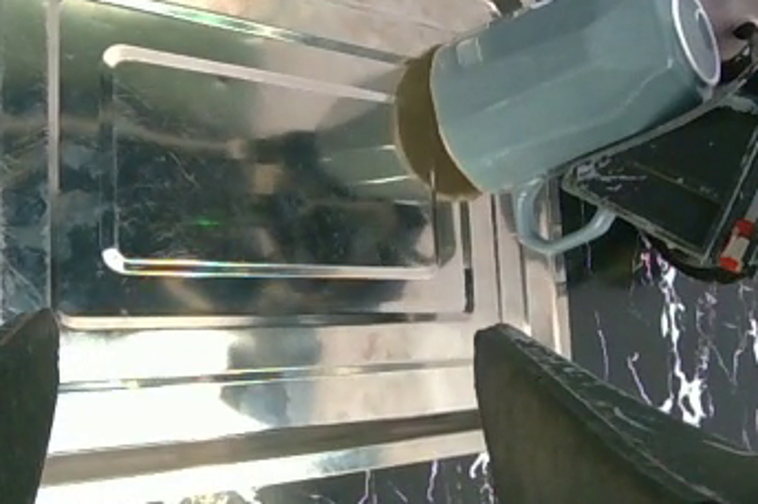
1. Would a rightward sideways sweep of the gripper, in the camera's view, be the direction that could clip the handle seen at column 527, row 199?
Yes
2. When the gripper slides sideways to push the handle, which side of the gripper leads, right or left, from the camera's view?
Right
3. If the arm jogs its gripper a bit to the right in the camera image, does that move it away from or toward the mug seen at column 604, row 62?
Toward
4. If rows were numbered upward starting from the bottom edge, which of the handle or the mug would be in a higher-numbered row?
The mug
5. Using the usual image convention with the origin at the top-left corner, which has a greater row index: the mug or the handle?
The handle
